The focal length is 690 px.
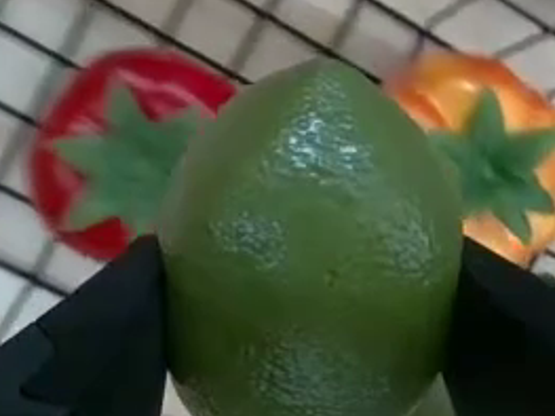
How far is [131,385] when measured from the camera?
7.8 centimetres

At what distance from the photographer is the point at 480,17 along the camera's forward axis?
26.4cm

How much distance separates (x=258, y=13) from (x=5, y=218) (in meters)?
0.119

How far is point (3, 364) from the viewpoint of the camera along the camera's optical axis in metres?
0.066

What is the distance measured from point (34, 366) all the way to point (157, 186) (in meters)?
0.126

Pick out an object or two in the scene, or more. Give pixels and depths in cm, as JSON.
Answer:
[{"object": "bumpy green lime", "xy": [311, 256], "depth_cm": 9.0}, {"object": "red pepper", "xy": [108, 159], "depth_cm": 18.7}, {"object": "orange pepper", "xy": [490, 144], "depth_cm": 20.5}]

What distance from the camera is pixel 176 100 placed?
19.7cm

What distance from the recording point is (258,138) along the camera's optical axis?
0.305 feet

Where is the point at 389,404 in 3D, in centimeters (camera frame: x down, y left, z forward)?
(2.7, -1.5, 9.7)

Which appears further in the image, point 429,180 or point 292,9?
point 292,9

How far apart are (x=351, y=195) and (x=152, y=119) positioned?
11.5cm

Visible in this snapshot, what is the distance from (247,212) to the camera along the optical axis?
0.298 feet

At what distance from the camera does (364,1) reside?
257 mm

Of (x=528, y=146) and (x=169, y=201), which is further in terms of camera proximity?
(x=528, y=146)

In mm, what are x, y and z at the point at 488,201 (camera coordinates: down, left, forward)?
(-2, -62, 206)

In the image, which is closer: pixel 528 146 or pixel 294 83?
pixel 294 83

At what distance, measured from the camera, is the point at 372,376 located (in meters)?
0.094
